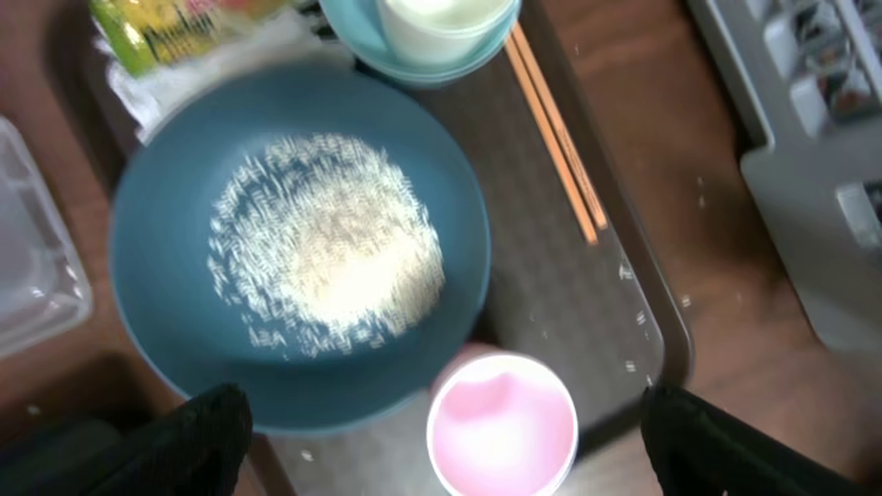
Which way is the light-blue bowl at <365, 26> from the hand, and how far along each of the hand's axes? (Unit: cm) left: 4.5 centimetres, up: 7.4 centimetres, forward: 21.8 centimetres
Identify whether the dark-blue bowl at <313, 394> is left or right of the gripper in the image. left
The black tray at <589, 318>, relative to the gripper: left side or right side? right
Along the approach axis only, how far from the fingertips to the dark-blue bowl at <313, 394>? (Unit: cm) 12.8 centimetres
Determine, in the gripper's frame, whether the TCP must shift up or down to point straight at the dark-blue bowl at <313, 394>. down
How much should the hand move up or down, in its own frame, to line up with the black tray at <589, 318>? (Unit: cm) down: 11.1 centimetres
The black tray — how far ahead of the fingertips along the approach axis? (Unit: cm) 19.0 centimetres
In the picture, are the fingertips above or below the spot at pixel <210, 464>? above
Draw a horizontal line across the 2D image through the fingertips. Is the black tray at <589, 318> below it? no
